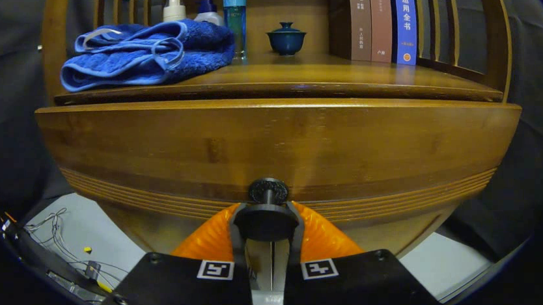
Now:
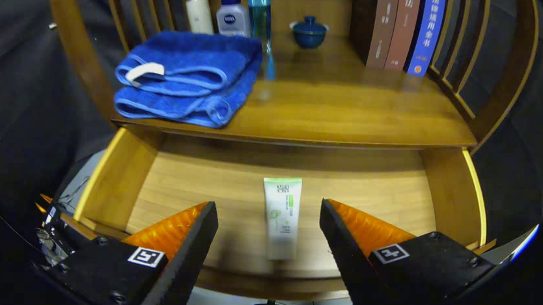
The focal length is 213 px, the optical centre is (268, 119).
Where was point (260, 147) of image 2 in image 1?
hidden
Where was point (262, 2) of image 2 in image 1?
[237, 3]
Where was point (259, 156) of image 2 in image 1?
hidden
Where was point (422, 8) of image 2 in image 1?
out of view
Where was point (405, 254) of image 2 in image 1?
on the gripper
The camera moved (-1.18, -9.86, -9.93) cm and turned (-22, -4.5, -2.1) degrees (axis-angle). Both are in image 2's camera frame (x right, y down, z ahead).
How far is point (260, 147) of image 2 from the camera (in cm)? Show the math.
In image 1: hidden, so can't triangulate
Depth by eye ≈ 35.0 cm
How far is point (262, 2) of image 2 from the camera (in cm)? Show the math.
In image 1: (237, 3)
Lens distortion: too large to triangulate
Depth by eye ≈ 29.1 cm
